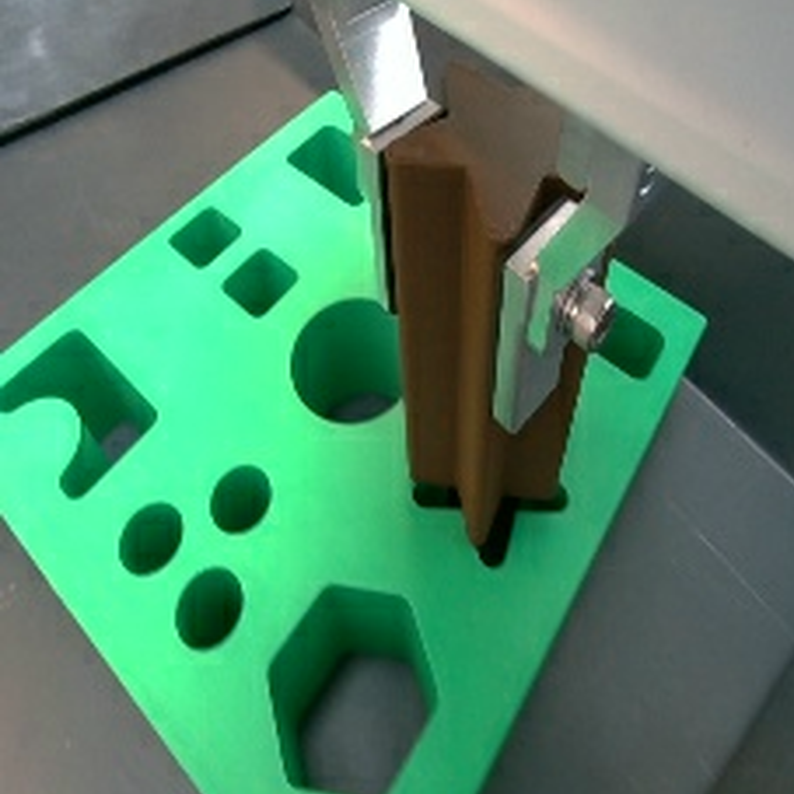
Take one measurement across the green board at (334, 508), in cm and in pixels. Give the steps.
True span ≈ 23.0 cm
Opposite edges: (37, 332), (551, 637)
Apparent span = sqrt((551 - 37)^2 + (637 - 332)^2) = 598 px
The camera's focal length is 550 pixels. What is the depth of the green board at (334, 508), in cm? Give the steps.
Depth = focal length * true span / apparent span = 550 * 23.0 / 598 = 21.2 cm
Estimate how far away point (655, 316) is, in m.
0.242
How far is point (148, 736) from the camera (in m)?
0.209
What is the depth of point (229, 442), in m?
0.209
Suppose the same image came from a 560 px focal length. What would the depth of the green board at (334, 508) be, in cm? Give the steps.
Depth = focal length * true span / apparent span = 560 * 23.0 / 598 = 21.5 cm
